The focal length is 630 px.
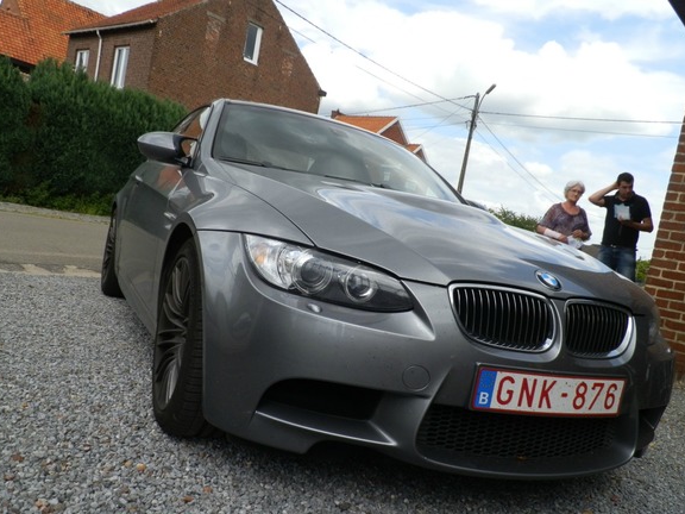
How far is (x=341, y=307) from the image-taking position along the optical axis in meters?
1.83

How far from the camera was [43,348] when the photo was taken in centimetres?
306

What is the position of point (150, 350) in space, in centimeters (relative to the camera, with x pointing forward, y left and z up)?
(331, 101, -49)

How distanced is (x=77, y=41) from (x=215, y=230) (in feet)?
89.9

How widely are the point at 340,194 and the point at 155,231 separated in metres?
1.02

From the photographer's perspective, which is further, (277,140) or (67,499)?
(277,140)

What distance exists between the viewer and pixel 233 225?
6.86 feet

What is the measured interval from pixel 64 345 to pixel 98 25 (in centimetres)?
2418

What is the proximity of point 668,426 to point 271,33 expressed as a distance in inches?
929

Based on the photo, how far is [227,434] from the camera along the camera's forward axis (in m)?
2.07

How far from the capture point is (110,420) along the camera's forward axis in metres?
2.29

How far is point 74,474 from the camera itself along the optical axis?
1.87 meters

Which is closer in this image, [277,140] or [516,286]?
[516,286]

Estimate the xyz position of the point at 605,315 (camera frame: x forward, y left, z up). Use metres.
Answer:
(2.16, -0.90, -0.20)

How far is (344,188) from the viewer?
262cm

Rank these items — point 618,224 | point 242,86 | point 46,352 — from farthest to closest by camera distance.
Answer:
point 242,86, point 618,224, point 46,352

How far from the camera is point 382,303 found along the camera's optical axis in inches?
72.5

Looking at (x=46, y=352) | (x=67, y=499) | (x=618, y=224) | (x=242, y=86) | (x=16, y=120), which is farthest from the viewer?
(x=242, y=86)

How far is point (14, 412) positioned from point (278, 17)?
966 inches

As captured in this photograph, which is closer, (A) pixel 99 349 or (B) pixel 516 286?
(B) pixel 516 286

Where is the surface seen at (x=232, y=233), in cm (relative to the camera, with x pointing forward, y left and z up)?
(206, 36, 8)

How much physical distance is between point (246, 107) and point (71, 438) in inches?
76.3

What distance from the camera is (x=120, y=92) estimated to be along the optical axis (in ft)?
42.6
